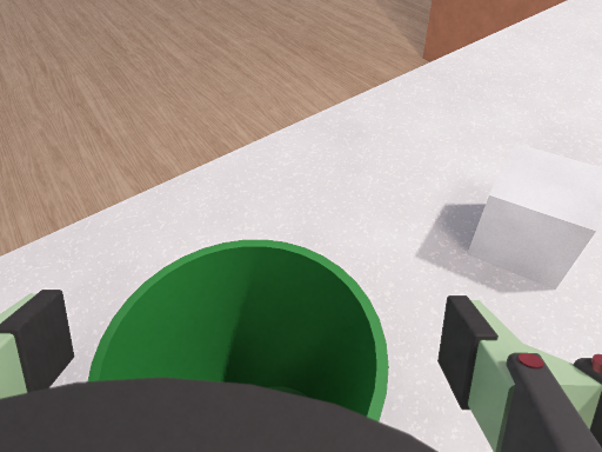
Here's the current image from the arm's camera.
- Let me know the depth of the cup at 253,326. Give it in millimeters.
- Approximately 164 millimeters
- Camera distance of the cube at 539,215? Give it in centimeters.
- Approximately 20.0 centimeters
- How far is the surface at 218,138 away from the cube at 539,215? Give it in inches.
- Approximately 60.8 inches
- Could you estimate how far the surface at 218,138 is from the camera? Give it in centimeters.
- Approximately 164.2 centimeters
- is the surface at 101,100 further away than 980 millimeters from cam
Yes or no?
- Yes
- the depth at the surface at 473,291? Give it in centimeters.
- Approximately 22.6 centimeters
